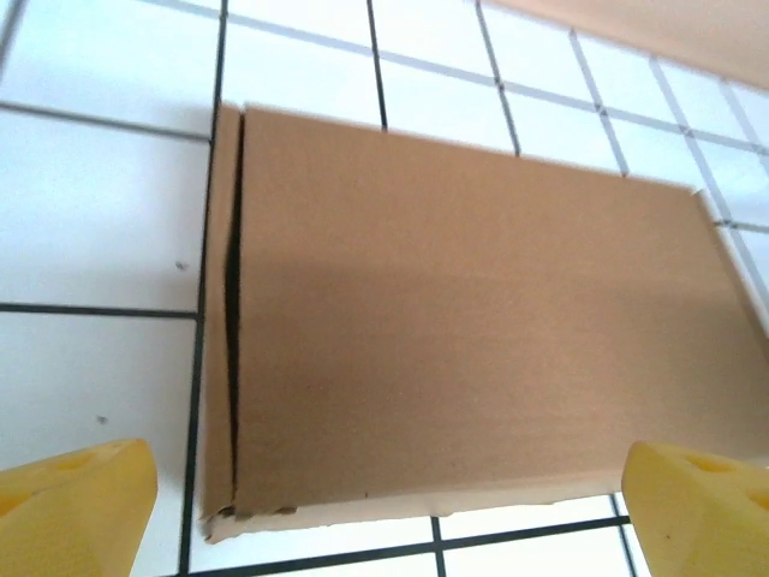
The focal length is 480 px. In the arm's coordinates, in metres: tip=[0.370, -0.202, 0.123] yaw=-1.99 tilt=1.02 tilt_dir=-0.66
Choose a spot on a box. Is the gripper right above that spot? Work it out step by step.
Box: pixel (469, 326)
Where the gripper would land: (314, 496)
Error right in the picture ≈ 0.058 m
Error up in the picture ≈ 0.065 m
Picture right, in the arm's axes = (cos(yaw), sin(yaw)) = (cos(-1.99), sin(-1.99)) = (-0.407, -0.913)
Picture up, in the arm's axes = (-sin(yaw), cos(yaw)) = (0.913, -0.407)
Move = error right * picture right + error up * picture up = 0.058 * (-0.407, -0.913) + 0.065 * (0.913, -0.407) = (0.036, -0.079) m
Goal = tip + move = (0.370, -0.202) + (0.036, -0.079) = (0.406, -0.281) m
Distance to move = sqrt(0.036^2 + (-0.079)^2) = 0.087 m
Lined up (within 0.02 m)? 0.087 >= 0.02, so no
